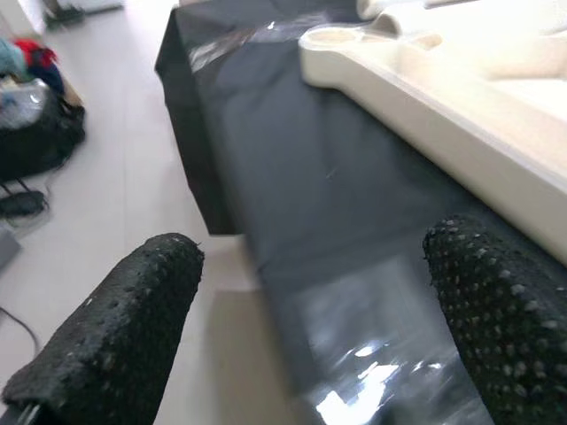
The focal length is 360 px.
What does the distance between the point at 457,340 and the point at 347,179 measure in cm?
16.4

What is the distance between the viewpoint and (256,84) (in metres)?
0.362

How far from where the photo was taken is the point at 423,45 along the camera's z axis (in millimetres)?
305

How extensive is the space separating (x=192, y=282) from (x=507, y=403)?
7.2cm

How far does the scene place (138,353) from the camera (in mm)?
65

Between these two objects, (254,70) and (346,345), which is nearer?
(346,345)

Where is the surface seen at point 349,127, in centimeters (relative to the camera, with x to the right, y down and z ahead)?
(4.7, -6.5, 27.3)

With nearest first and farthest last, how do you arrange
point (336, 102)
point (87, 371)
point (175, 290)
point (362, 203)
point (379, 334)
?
point (87, 371) < point (175, 290) < point (379, 334) < point (362, 203) < point (336, 102)

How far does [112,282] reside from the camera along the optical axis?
71 mm

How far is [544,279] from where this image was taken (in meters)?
0.065

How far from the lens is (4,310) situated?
2.759 ft

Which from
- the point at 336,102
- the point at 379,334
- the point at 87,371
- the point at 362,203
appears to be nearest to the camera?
the point at 87,371

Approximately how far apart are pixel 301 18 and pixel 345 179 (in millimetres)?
300

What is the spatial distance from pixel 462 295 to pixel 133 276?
0.071m

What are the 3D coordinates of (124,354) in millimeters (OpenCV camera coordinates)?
(-28, 24, 61)

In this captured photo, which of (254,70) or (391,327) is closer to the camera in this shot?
(391,327)

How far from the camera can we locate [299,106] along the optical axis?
12.30 inches

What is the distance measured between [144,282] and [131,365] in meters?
0.016

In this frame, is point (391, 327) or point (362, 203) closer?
point (391, 327)

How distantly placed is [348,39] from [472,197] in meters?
0.205

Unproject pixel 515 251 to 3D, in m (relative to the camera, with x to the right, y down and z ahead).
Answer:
(0.047, 0.008, 0.074)

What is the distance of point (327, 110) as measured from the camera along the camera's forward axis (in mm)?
296

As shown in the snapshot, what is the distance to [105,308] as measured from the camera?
0.064m
